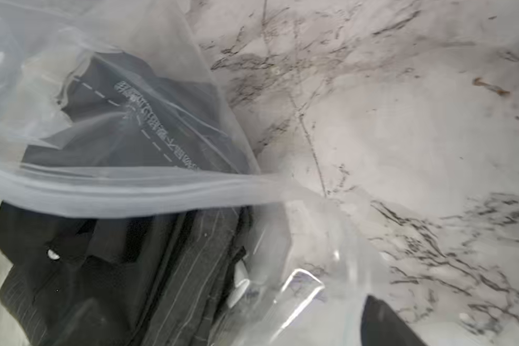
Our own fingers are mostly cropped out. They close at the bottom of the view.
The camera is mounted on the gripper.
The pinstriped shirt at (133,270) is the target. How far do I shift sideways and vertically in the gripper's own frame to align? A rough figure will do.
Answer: Left: 7cm, down: 11cm
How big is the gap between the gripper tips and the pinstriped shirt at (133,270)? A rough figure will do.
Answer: Roughly 17cm
